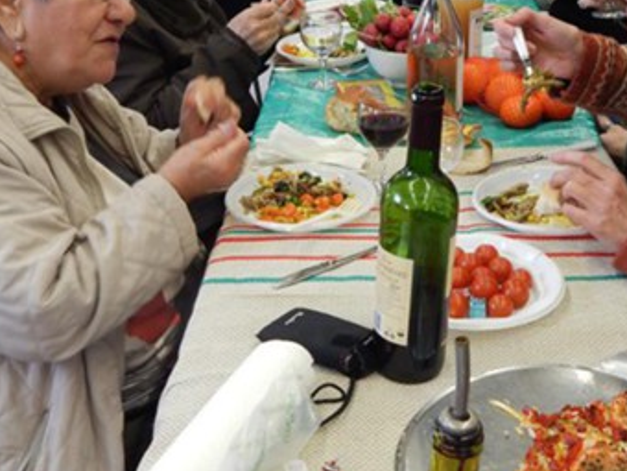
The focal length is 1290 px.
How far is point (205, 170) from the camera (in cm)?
162.9
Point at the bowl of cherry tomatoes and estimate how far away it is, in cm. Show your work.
Location: (500, 283)
Opposite edges: (452, 283), (563, 281)
Size in the image = √((563 − 452)² + (283 − 281)²) = 111 px
True size ≈ 13.4 cm
Distance from the camera = focal length × true size ÷ size in the image = 1290 × 13.4 ÷ 111 = 155.7 cm
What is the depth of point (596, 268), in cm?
161.2
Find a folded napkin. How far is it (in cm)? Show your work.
Location: (310, 148)
Opposite edges: (255, 144), (371, 154)
Size in the image = √((371 − 255)² + (154 − 144)²) = 116 px
True size ≈ 17.3 cm
Distance from the camera = focal length × true size ÷ size in the image = 1290 × 17.3 ÷ 116 = 192.4 cm
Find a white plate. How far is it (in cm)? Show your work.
Location: (316, 224)
Opposite edges: (224, 198), (375, 196)
Size in the image = √((375 − 224)² + (198 − 196)²) = 151 px
True size ≈ 21.0 cm
Distance from the camera = focal length × true size ÷ size in the image = 1290 × 21.0 ÷ 151 = 179.4 cm
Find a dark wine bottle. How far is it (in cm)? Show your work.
Location: (415, 250)
Opposite edges: (408, 383), (426, 84)
Size in the image = √((426 − 408)² + (383 − 84)²) = 300 px
True size ≈ 31.8 cm
Distance from the camera = focal length × true size ÷ size in the image = 1290 × 31.8 ÷ 300 = 136.7 cm
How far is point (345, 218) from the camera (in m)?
1.721
